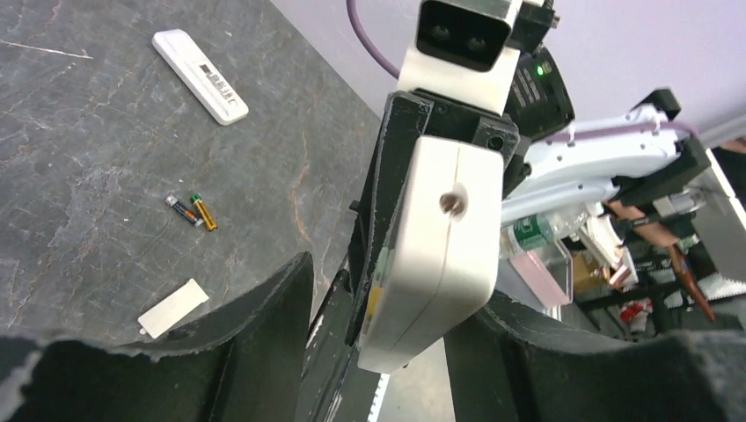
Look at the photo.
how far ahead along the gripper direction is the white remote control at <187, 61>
Something like 36 centimetres.
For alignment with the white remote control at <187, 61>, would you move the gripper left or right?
The answer is left.
